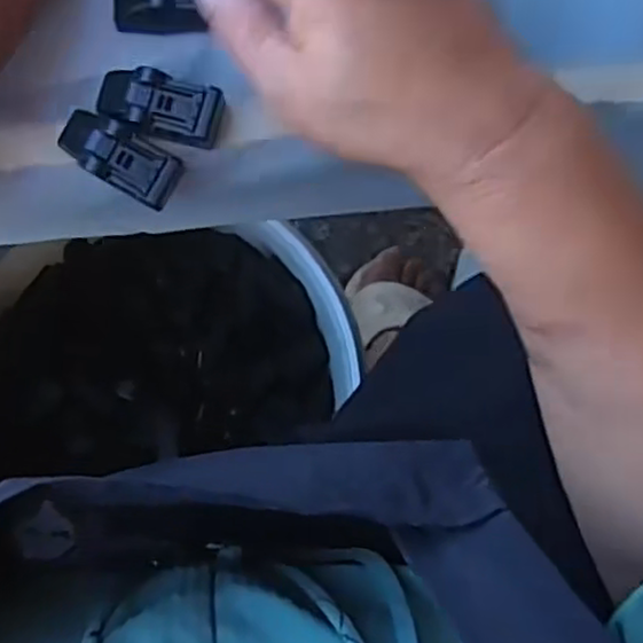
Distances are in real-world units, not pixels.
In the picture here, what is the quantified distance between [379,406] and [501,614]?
0.779ft

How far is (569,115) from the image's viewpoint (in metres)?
0.264

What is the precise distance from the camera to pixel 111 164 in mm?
293

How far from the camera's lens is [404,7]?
0.798 ft

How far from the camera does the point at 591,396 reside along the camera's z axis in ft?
0.927

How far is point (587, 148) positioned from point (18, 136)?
21.3 cm

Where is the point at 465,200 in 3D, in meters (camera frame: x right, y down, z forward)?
(0.045, -0.040, 0.265)

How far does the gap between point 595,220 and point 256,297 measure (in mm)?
330

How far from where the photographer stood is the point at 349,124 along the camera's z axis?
25.6 centimetres

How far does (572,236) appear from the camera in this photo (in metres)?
0.263

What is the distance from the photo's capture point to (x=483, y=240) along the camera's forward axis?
0.271 meters

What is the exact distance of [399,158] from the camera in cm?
26.4

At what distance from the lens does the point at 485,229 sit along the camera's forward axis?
0.882 ft

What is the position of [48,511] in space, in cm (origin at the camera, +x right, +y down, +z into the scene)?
(-10.2, 7.0, 28.7)

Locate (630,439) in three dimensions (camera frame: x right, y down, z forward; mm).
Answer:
(99, 38, 283)

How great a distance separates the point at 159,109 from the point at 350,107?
0.280 ft
